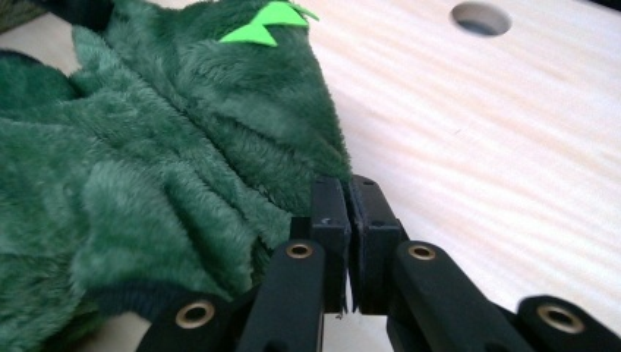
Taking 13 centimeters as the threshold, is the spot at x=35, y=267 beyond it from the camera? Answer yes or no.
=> no
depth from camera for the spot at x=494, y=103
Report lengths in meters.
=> 0.222 meters
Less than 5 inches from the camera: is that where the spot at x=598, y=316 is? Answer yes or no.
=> no
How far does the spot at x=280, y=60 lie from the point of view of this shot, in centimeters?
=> 12.1 centimeters
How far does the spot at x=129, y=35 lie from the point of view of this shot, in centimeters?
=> 13.1 centimeters
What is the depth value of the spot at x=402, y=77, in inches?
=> 9.2 inches
